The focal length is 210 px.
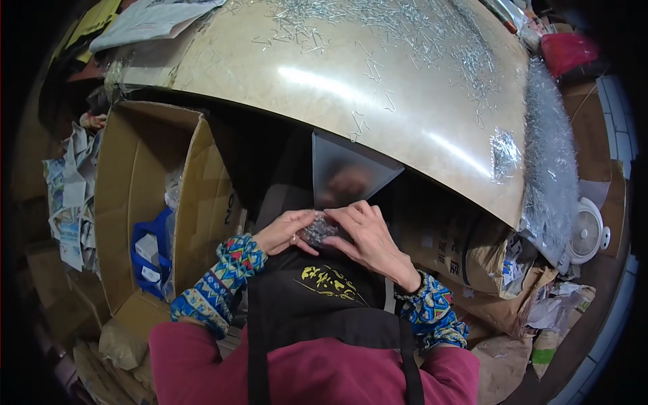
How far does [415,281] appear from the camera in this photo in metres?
0.304

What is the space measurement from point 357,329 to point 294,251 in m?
0.245

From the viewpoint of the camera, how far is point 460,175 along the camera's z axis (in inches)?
11.94

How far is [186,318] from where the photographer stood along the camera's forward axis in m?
0.252

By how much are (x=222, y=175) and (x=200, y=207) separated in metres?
0.108

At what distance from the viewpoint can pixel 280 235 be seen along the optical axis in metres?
0.358

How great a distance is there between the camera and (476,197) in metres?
0.314

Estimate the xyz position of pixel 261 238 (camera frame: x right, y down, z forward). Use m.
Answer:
(-0.115, 0.055, 0.361)

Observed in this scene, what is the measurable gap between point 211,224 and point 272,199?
0.172 meters

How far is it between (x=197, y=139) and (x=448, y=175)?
1.411 ft

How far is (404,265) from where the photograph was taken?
302mm

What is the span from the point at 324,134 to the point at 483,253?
22.84 inches

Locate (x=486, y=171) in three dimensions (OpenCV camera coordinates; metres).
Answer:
(0.312, -0.071, 0.309)

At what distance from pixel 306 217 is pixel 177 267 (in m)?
0.280

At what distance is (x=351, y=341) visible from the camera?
0.231 metres

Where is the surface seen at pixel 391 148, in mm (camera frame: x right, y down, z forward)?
(97, -88, 285)

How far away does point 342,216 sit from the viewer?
1.051ft

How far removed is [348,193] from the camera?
394 millimetres
